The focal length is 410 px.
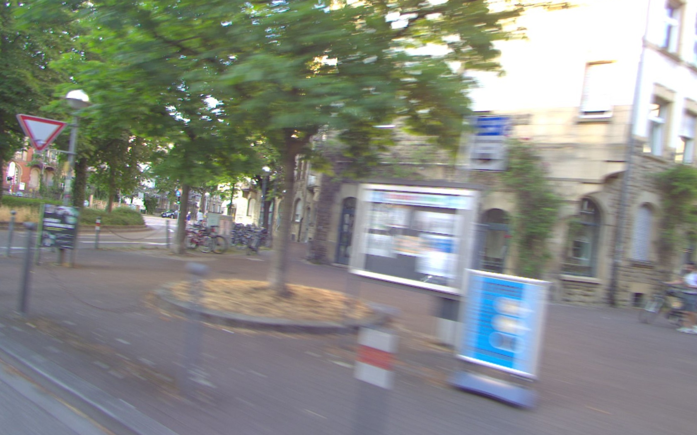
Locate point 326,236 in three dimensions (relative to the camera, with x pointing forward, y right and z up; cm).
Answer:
(1656, -90, -76)

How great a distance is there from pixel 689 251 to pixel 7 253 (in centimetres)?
2216

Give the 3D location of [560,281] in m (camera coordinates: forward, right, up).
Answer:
(12.54, 6.64, -1.93)

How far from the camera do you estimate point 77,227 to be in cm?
881

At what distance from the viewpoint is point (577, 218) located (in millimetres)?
13177

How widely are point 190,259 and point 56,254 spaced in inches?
132

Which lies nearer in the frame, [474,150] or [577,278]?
[474,150]

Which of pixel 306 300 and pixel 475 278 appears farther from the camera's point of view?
pixel 306 300

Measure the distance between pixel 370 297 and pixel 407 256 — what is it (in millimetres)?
5163

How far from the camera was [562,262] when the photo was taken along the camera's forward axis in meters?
12.6

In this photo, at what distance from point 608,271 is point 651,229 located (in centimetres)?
304

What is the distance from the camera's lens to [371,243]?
193 inches

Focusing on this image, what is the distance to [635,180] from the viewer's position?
14.0 m

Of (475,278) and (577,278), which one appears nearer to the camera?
(475,278)

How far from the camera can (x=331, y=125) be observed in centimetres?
401

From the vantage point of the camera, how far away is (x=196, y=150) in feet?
38.0

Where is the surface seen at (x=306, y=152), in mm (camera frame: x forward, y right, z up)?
(7150, -715, 1080)

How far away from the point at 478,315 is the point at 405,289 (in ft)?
2.75

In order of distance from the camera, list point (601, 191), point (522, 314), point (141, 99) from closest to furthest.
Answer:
point (522, 314), point (141, 99), point (601, 191)

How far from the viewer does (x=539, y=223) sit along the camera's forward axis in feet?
39.3

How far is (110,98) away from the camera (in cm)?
684

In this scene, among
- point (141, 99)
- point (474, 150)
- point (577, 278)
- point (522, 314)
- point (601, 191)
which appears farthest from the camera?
point (577, 278)

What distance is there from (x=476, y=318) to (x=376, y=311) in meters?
3.14
